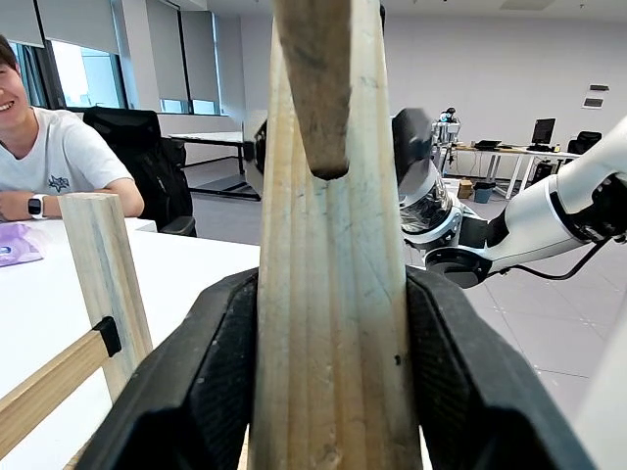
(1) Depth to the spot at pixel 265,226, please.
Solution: roughly 8.2 centimeters
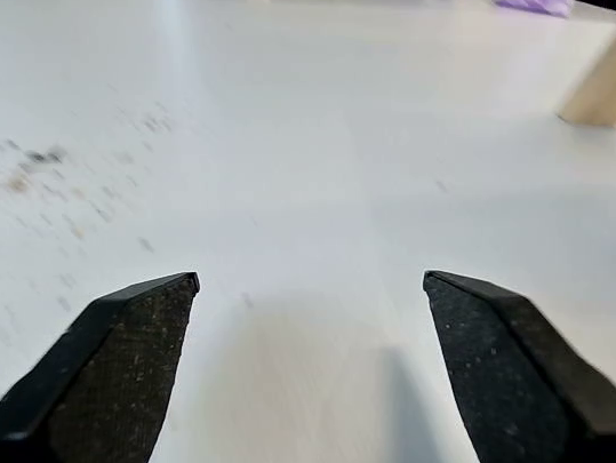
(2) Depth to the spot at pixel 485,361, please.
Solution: roughly 6.9 centimeters
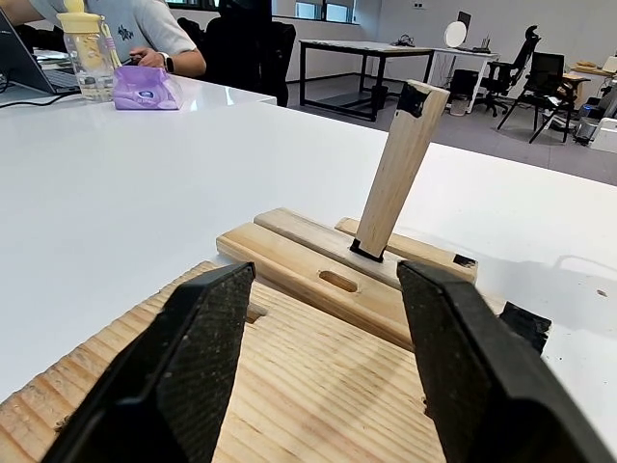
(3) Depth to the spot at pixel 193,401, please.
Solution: roughly 6.0 centimeters
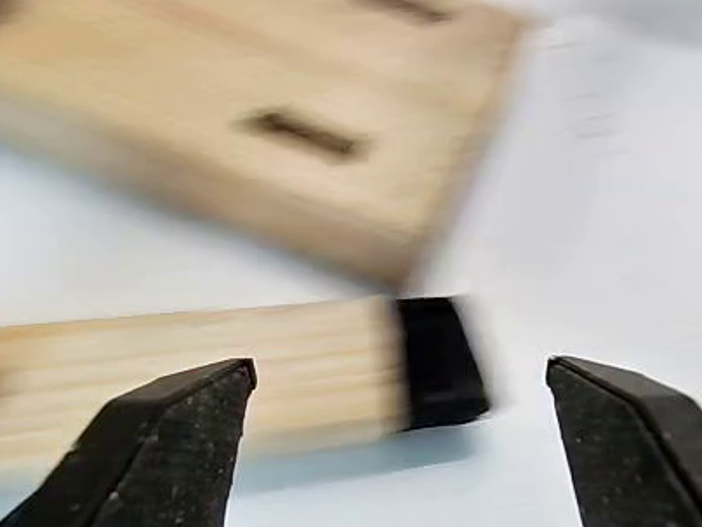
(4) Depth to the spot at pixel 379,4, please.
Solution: roughly 24.4 centimeters
